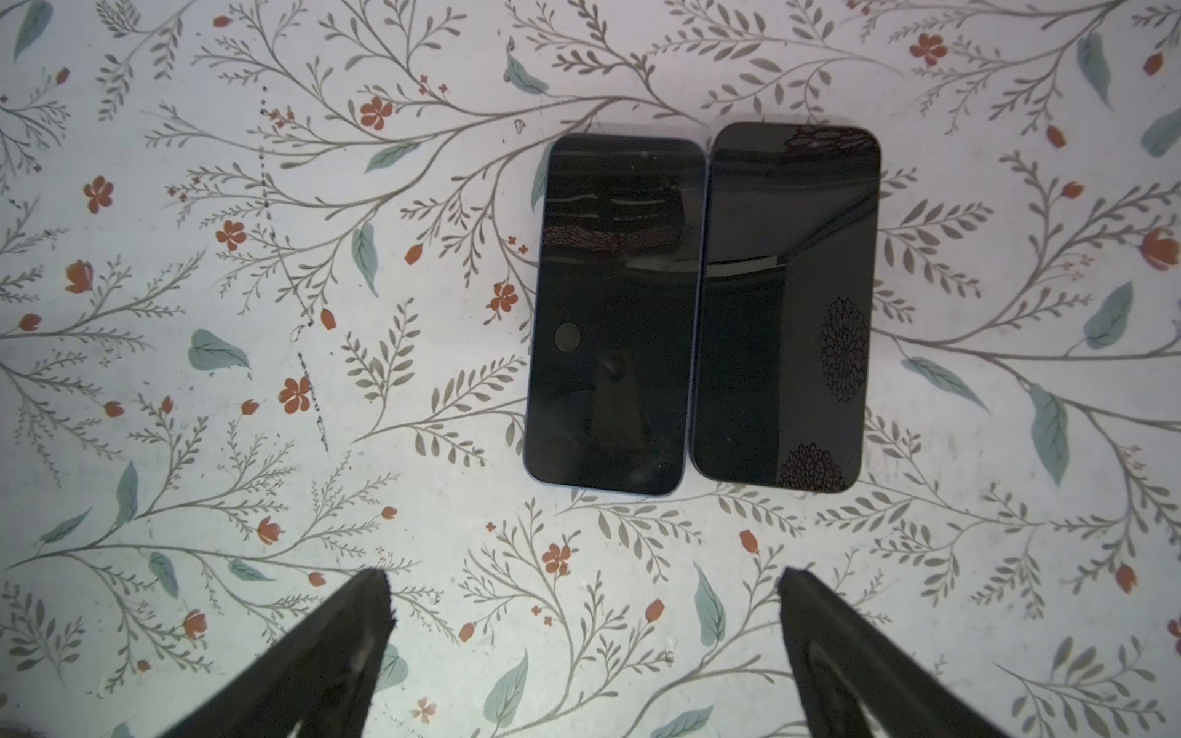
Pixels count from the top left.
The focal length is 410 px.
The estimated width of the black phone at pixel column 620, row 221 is 0.07 meters.
